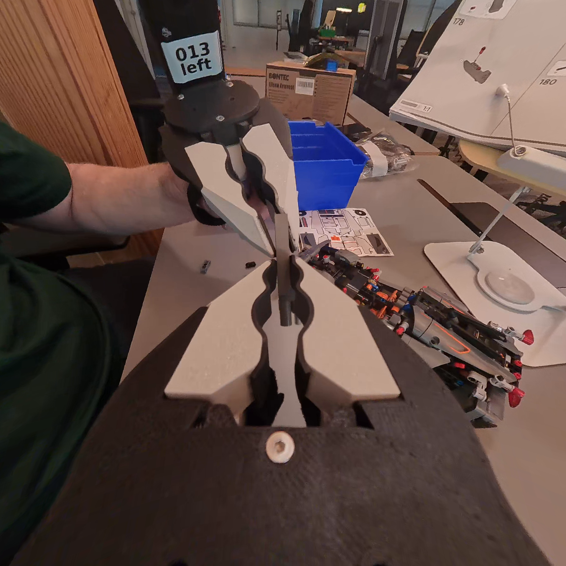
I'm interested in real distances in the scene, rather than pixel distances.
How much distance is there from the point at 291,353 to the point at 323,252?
0.150 meters

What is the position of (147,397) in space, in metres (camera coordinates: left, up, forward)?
(0.035, -0.030, 0.062)

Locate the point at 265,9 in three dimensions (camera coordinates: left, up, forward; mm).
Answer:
(348, 5429, 4710)

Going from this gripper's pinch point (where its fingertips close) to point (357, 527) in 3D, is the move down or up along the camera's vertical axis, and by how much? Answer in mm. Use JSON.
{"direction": "down", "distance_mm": 56}

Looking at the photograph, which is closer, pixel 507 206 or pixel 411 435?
pixel 411 435

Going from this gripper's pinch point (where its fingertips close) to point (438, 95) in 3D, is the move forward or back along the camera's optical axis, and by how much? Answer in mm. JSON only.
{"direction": "forward", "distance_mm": 160}

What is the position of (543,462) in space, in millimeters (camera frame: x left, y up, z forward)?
(-240, -166, 219)

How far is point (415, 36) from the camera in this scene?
131.30 inches

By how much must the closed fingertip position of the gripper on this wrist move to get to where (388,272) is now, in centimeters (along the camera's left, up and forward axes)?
(-16.6, 0.2, 22.3)

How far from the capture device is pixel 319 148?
0.574 meters

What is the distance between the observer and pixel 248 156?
0.170m

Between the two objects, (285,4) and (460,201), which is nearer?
(460,201)

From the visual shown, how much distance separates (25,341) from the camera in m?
0.188

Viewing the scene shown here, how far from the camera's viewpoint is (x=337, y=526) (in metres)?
0.040

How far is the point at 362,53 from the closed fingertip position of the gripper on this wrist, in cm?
522.8

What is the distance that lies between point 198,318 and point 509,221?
66.7 cm

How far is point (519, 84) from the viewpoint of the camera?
0.270 meters

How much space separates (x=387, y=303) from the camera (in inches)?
11.36

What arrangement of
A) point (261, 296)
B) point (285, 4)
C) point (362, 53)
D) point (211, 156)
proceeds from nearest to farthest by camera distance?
point (261, 296) → point (211, 156) → point (362, 53) → point (285, 4)

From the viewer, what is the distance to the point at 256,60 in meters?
1.693

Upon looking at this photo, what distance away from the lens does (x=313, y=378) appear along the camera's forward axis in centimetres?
7.0

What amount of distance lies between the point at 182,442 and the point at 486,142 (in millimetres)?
400

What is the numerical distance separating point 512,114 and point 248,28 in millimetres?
6849

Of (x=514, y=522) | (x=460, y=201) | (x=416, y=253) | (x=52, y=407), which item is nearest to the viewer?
(x=514, y=522)

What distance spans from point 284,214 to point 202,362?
0.096 meters

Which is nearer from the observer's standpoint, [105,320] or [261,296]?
[261,296]

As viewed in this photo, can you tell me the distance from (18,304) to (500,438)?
18.16 inches
